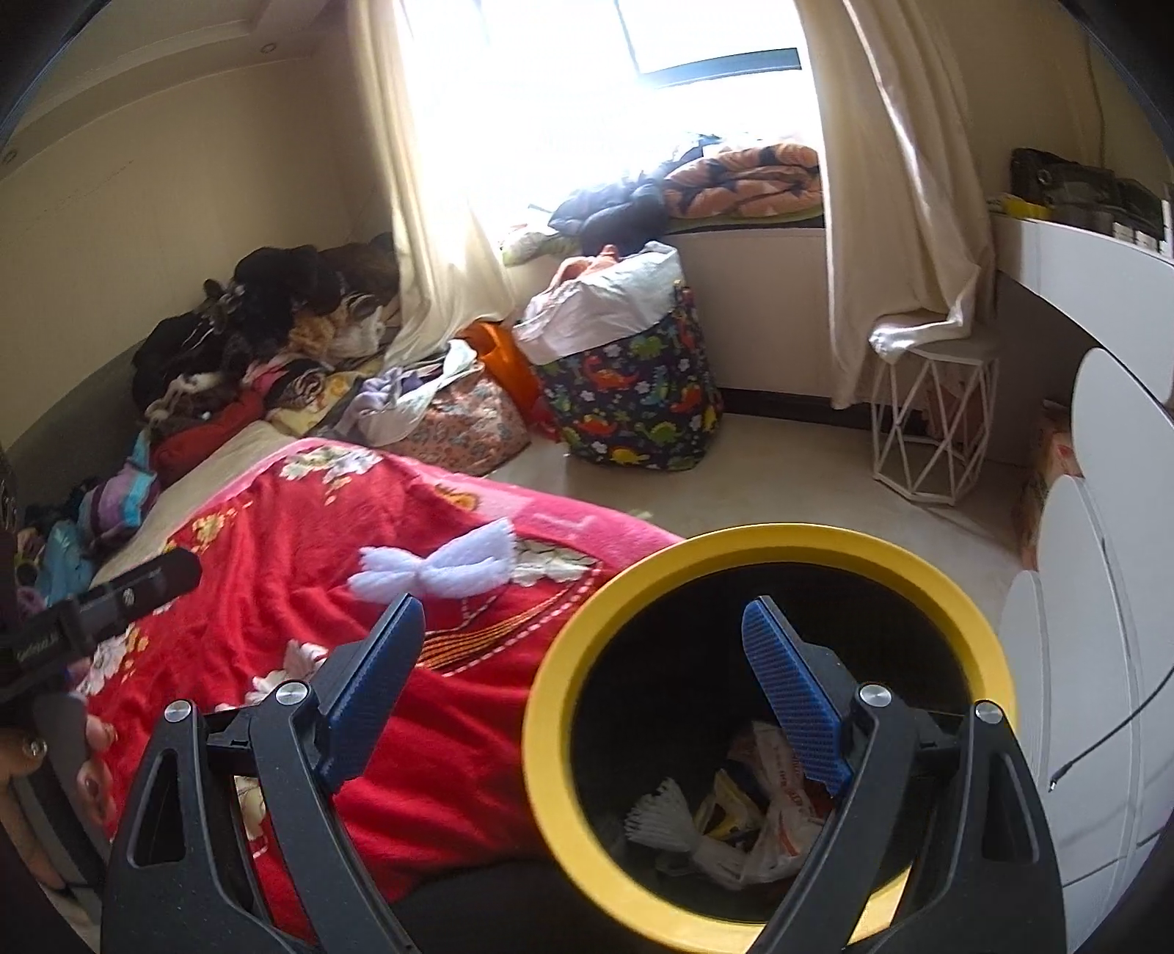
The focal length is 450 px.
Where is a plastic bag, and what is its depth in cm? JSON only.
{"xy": [605, 306], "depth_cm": 106.3}
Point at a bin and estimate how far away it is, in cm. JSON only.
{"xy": [646, 687], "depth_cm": 27.9}
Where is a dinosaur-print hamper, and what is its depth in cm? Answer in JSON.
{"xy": [642, 398], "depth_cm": 117.7}
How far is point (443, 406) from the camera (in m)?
1.41
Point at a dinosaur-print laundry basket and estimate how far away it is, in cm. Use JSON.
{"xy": [613, 343], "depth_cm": 109.6}
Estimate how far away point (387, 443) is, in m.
1.39
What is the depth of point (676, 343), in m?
1.15
